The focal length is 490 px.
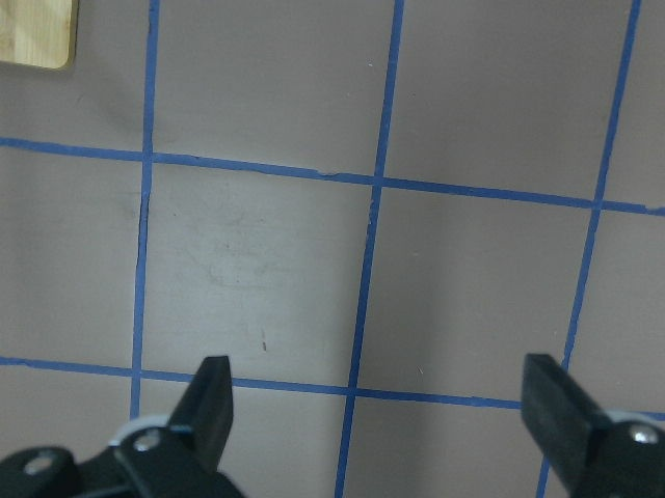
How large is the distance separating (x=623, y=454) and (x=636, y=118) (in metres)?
0.52

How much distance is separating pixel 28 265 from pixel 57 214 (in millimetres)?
64

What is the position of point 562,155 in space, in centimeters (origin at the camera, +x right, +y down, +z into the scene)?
(23.3, -9.7, 51.0)

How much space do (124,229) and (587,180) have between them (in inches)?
19.31

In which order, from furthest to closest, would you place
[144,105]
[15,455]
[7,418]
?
[7,418], [144,105], [15,455]

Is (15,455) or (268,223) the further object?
(268,223)

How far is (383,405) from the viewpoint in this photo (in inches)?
21.60

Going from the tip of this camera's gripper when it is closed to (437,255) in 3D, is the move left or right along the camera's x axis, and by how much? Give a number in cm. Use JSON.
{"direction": "right", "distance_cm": 9.3}

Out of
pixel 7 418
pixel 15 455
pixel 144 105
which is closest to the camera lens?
pixel 15 455

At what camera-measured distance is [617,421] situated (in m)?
0.11

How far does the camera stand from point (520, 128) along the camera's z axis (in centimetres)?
50.4

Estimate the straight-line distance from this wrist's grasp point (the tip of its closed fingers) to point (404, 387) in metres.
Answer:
0.41

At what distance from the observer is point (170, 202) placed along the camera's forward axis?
1.649 ft

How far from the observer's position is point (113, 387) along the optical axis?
20.97 inches

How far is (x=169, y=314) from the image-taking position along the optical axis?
0.52m

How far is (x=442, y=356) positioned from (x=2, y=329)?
476mm

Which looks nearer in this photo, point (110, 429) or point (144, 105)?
point (144, 105)

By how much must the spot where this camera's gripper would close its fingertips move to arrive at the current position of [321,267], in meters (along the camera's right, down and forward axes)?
(-0.032, -0.018, 0.361)

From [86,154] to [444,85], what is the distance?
36.9cm

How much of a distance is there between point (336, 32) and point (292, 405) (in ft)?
1.31

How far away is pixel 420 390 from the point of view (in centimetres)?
54.7

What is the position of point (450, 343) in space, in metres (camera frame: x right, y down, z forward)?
(0.122, 0.107, 0.540)

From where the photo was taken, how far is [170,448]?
98 mm

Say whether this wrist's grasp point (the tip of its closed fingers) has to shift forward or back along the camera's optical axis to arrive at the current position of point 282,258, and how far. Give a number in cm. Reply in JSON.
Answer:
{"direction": "forward", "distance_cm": 35.8}

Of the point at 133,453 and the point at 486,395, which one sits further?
the point at 486,395

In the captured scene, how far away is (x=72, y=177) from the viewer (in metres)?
0.49

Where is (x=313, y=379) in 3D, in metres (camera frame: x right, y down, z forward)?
(-0.031, 0.147, 0.540)
